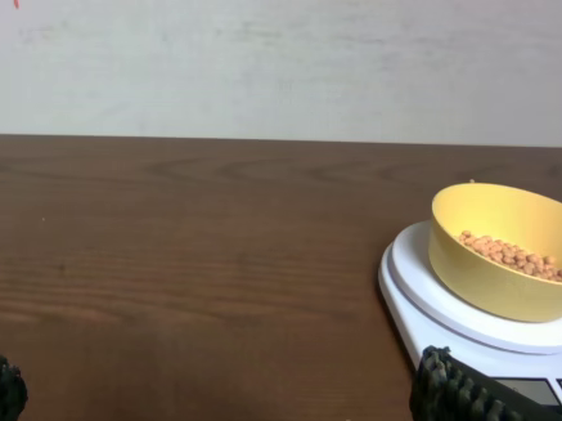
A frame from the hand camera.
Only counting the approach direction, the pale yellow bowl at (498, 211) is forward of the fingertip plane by 24.0 cm.
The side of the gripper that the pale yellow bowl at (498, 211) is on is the right.
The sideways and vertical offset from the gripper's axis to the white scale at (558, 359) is 22.1 cm right and 12.1 cm down.
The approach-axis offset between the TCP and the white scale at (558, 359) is 13.6 cm.
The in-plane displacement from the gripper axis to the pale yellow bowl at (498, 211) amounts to 22.6 cm right and 6.1 cm down.
